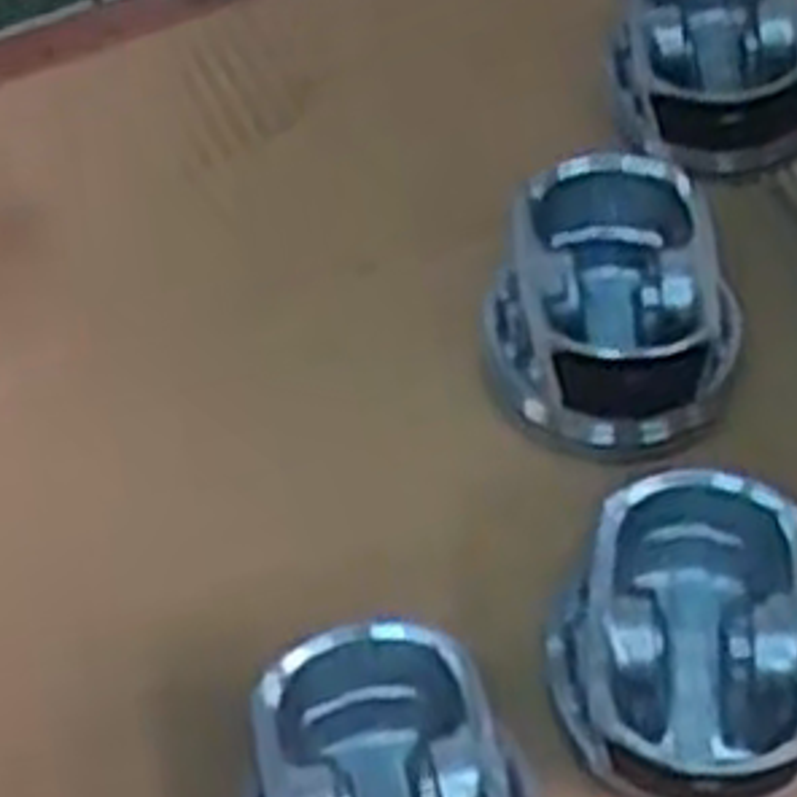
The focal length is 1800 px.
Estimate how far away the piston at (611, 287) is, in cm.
53.5
